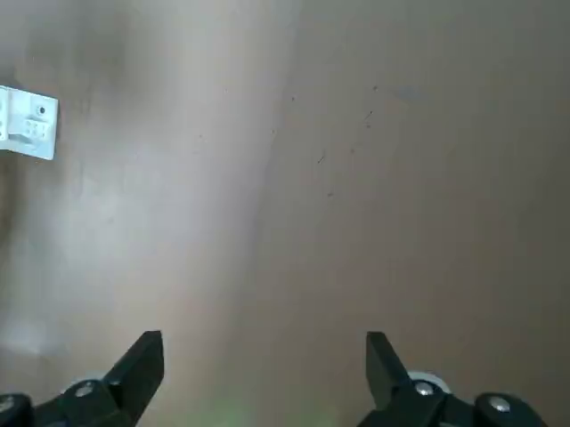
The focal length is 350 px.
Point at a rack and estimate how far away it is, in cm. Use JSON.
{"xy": [27, 124], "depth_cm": 54.2}
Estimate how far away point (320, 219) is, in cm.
55.7
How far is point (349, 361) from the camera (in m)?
0.604
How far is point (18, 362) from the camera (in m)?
0.659
